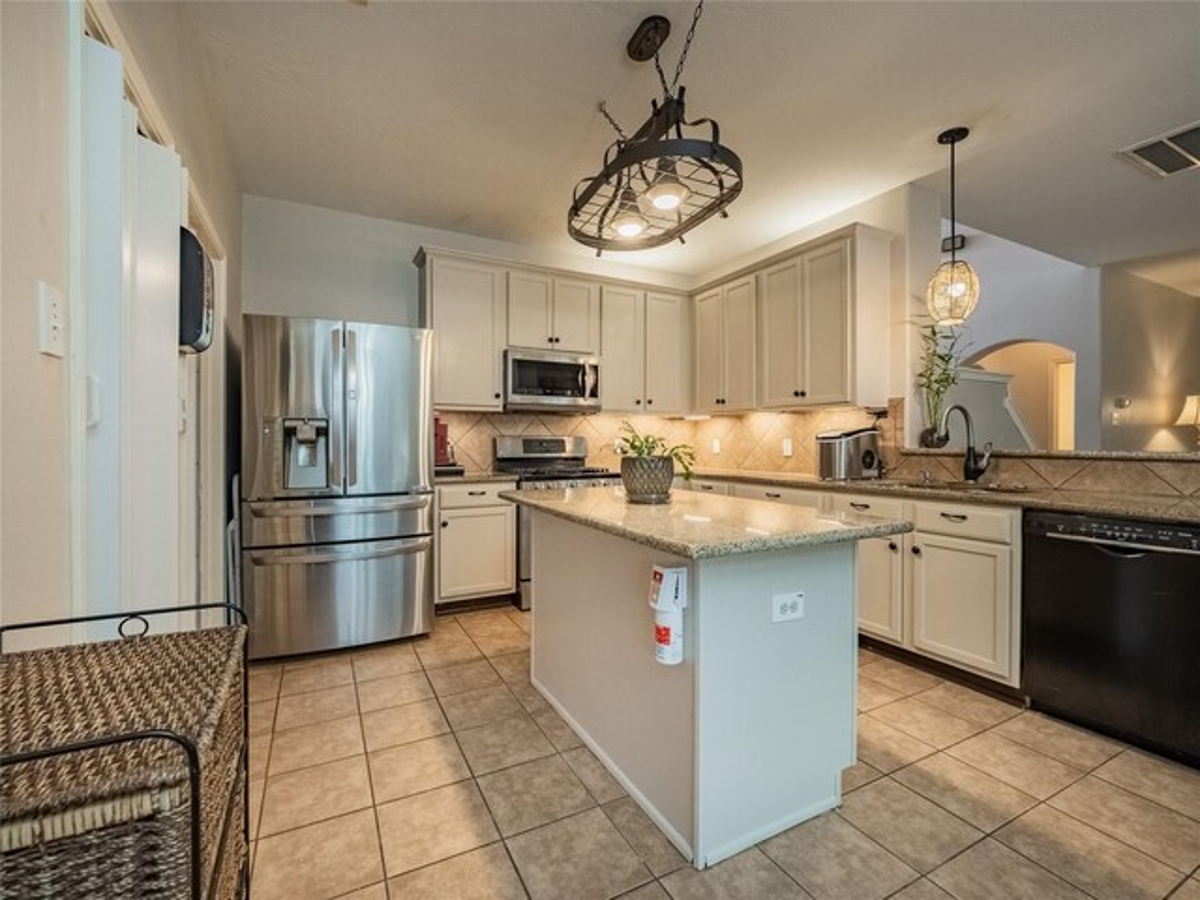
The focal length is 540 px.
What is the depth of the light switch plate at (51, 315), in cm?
98.4
